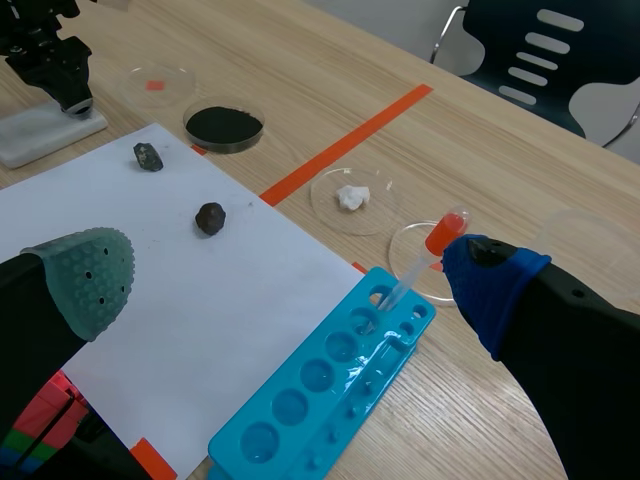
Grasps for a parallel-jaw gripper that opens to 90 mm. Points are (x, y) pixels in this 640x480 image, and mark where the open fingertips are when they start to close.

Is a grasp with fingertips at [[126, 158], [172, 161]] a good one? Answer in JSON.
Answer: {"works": true}

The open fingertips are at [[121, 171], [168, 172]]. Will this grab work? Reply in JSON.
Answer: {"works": false, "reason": "slips"}

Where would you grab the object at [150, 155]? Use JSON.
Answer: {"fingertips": [[121, 158], [176, 164]]}

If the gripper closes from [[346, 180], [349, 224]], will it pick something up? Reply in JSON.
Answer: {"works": true}

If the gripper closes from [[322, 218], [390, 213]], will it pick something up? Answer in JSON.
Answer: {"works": false, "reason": "slips"}

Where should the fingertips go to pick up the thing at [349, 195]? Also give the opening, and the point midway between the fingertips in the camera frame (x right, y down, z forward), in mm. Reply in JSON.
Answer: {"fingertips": [[326, 195], [377, 208]], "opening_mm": 51, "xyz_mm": [25, -36, 389]}

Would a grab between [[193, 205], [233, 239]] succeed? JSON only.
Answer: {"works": true}

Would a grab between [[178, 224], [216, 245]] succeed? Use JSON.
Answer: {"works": false, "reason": "slips"}

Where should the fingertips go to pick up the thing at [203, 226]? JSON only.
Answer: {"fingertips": [[195, 210], [229, 233]]}

